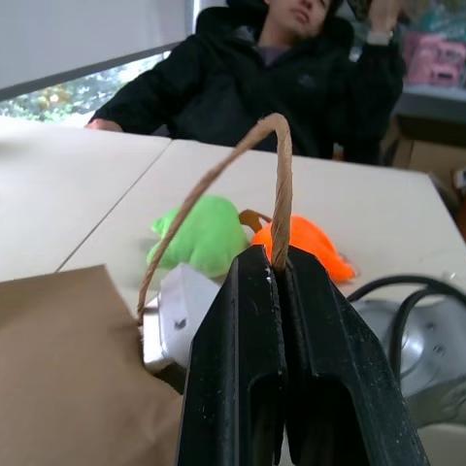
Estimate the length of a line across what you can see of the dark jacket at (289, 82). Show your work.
Physical span ≈ 58.8 cm
Opposite edges: (157, 65), (398, 97)
Apparent span = √((398 − 157)² + (97 − 65)²) = 243 px
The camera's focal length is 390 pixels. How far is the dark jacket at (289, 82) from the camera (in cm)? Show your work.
Distance = focal length × physical span / apparent span = 390 × 58.8 / 243 = 94.4 cm
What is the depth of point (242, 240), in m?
0.339
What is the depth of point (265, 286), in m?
0.072
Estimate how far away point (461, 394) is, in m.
0.183
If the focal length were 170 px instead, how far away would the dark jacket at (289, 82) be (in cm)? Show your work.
Distance = focal length × physical span / apparent span = 170 × 58.8 / 243 = 41.1 cm
